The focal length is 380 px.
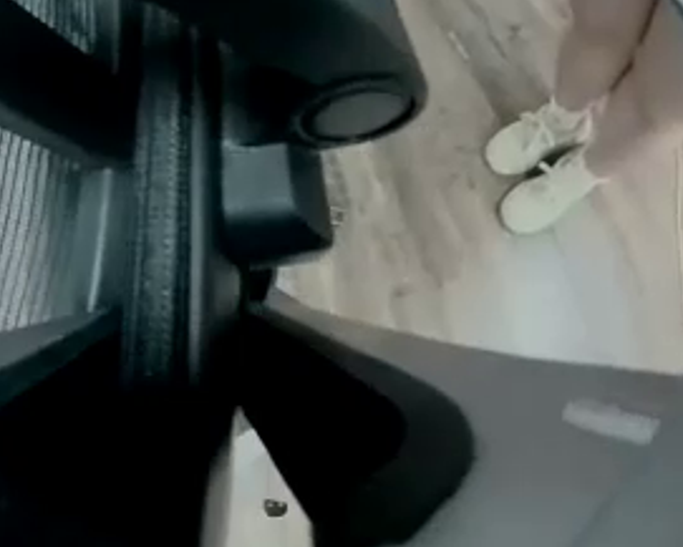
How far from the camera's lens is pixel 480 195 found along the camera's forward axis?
3.072 feet

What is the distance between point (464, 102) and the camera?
939 mm

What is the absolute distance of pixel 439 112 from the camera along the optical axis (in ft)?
3.13

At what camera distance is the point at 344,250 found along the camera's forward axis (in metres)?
1.01

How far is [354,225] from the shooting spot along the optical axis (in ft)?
3.29

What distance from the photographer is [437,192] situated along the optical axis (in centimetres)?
95.7

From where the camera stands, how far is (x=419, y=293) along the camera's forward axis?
0.96 m

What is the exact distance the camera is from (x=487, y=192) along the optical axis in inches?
36.67
